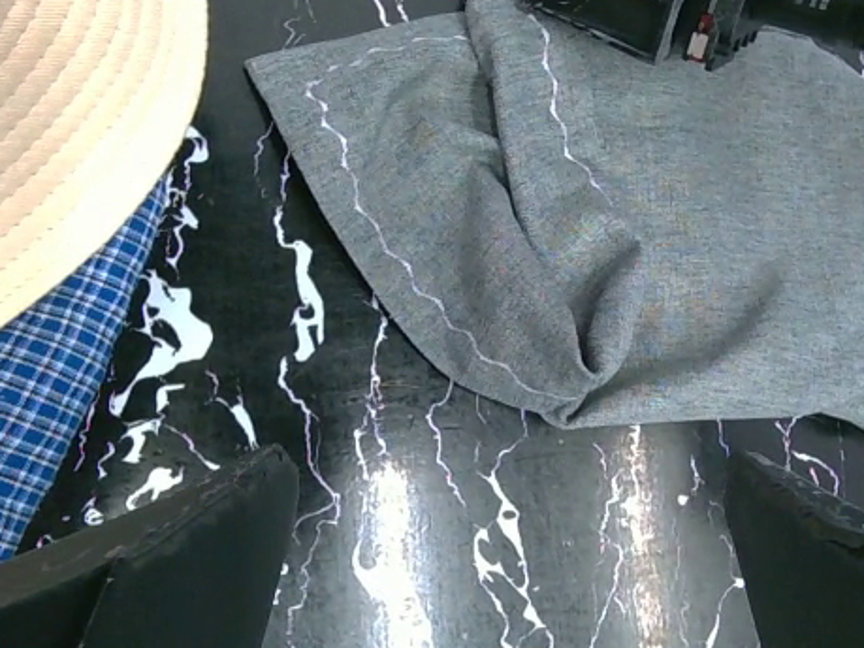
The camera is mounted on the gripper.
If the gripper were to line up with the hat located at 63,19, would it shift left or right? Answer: Left
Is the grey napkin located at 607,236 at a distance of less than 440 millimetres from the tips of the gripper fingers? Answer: Yes
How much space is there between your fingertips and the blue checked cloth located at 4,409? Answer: Roughly 132 millimetres
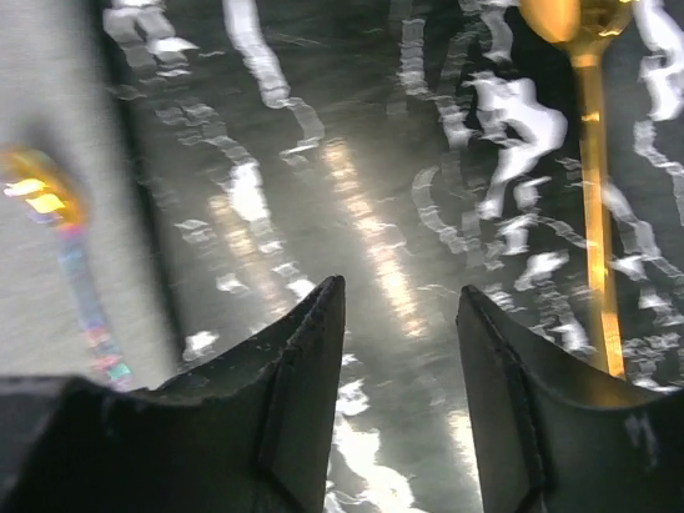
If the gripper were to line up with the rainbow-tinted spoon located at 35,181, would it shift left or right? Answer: Left
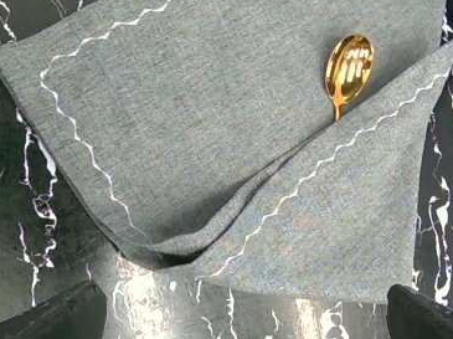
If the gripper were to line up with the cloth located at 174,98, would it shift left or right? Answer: Left
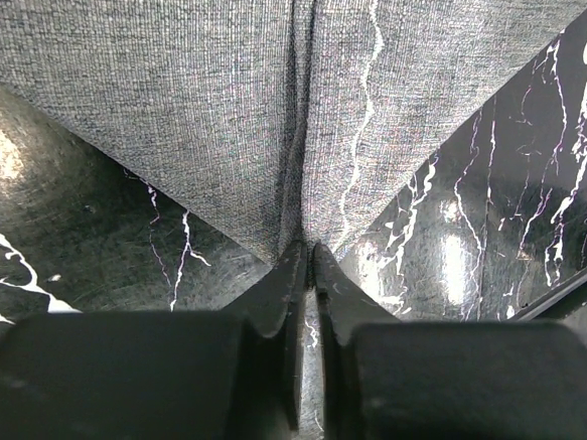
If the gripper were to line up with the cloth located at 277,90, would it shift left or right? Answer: Left
